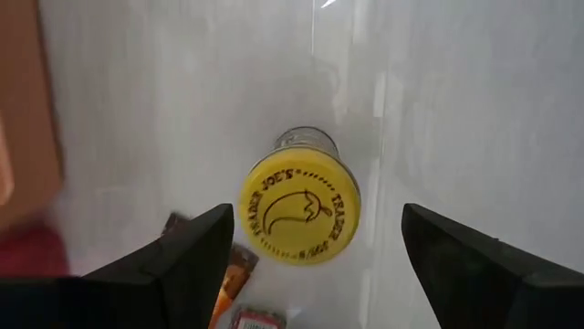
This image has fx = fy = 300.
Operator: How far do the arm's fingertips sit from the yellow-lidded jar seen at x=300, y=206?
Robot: That's about 0.4 in.
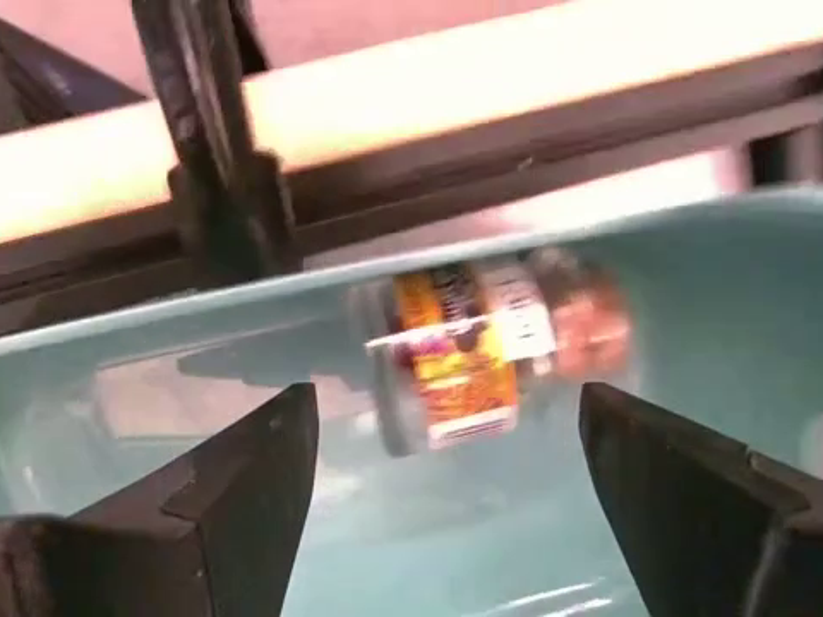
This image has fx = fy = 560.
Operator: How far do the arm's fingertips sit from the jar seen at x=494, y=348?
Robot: That's about 0.6 in.
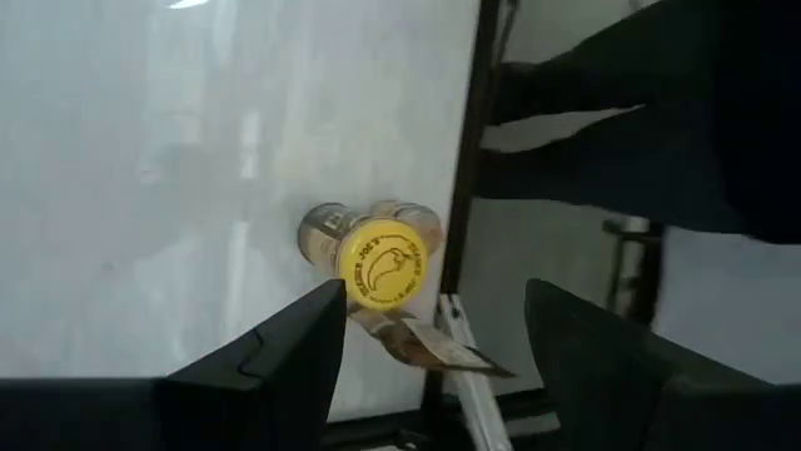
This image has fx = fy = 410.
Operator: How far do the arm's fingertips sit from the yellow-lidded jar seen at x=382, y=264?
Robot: That's about 4.8 in.
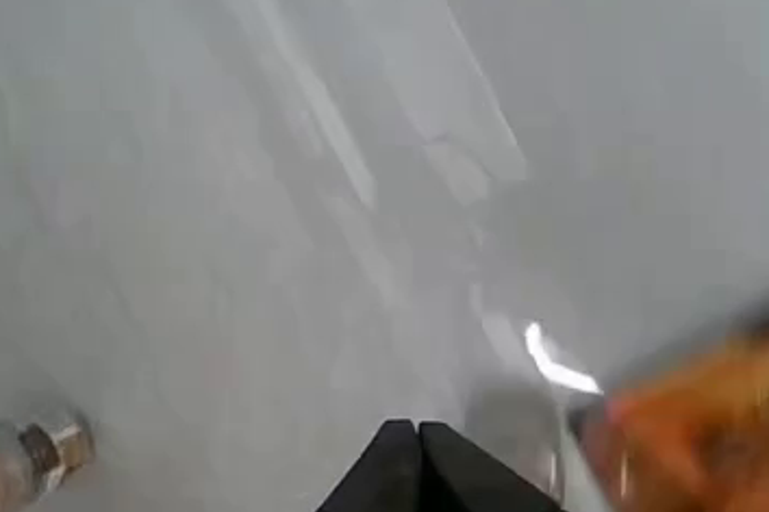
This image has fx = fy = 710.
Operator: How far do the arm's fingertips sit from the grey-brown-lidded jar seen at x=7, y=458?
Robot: That's about 9.9 in.
